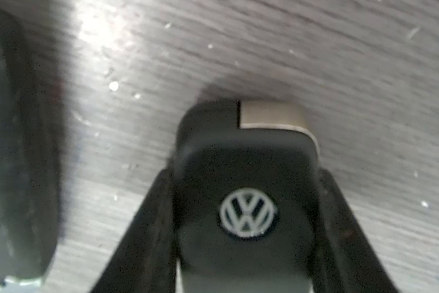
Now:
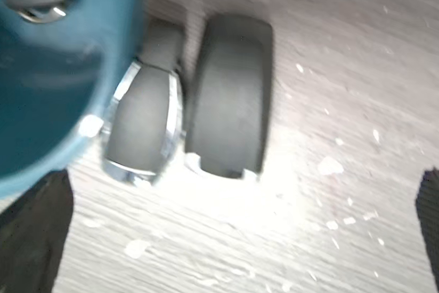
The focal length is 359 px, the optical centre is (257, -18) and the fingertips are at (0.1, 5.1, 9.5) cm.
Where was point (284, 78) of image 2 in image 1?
[88, 103]
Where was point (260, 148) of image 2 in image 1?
[16, 226]
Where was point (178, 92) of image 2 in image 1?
out of view
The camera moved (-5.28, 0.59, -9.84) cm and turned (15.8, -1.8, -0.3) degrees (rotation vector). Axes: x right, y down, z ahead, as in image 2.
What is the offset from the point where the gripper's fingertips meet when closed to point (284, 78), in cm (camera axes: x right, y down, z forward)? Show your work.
In image 1: (88, 103)
Lens distortion: small
Without the rotation = (88, 103) rotated by (-15.8, 1.8, 0.3) degrees = (77, 224)
Disparity in x = 77 − 284 = -207 px
Pixels from centre = 77 − 257 = -180 px
Depth = (focal length × move right − pixels from centre × move ahead) / disparity = (359 × (-5.28) − (-180) × (-9.84)) / (-207) = (-1895.52 − 1771.2) / (-207) = -3666.72 / (-207) = 17.7 cm
Right of the camera ≈ 1.4 cm
Down from the camera ≈ 4.4 cm
From the fingertips = (right, down, depth) − fingertips = (1.4, 4.4, 17.7) − (0.1, 5.1, 9.5) = (1.3, -0.7, 8.2) cm
Is that point where the fingertips would close? no
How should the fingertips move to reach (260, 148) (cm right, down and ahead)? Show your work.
In image 1: (16, 226)
Lens distortion: small
Without the rotation = (16, 226) rotated by (-15.8, 1.8, 0.3) degrees = (-34, 398)
Disparity in x = -34 − 260 = -294 px
Pixels from centre = -34 − 257 = -291 px
Depth = (focal length × move right − pixels from centre × move ahead) / disparity = (359 × (-5.28) − (-291) × (-9.84)) / (-294) = (-1895.52 − 2863.44) / (-294) = -4758.96 / (-294) = 16.2 cm
Right of the camera ≈ 0.2 cm
Down from the camera ≈ 7.0 cm
From the fingertips = (right, down, depth) − fingertips = (0.2, 7.0, 16.2) − (0.1, 5.1, 9.5) = (0.1, 1.9, 6.7) cm
Is that point where the fingertips would close? no
